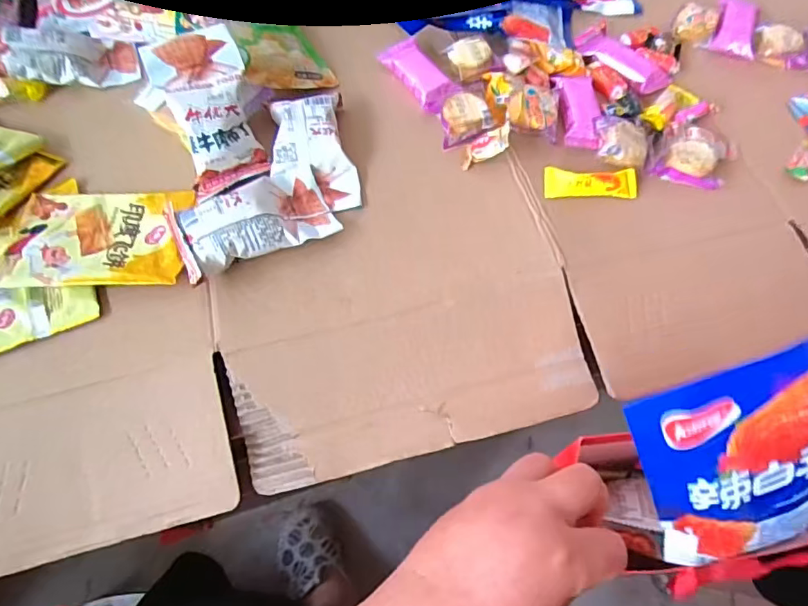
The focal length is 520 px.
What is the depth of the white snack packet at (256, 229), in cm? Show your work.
Edges: (177, 248), (321, 196)
True size ≈ 12.7 cm
Size in pixels = sqrt((321 - 177)^2 + (248 - 196)^2) = 153 px
Distance from the camera = focal length * true size / size in pixels = 520 * 12.7 / 153 = 43.2 cm
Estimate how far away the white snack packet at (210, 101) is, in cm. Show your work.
Edges: (167, 38), (251, 179)
True size ≈ 14.3 cm
Size in pixels = sqrt((251 - 167)^2 + (179 - 38)^2) = 164 px
Distance from the camera = focal length * true size / size in pixels = 520 * 14.3 / 164 = 45.3 cm
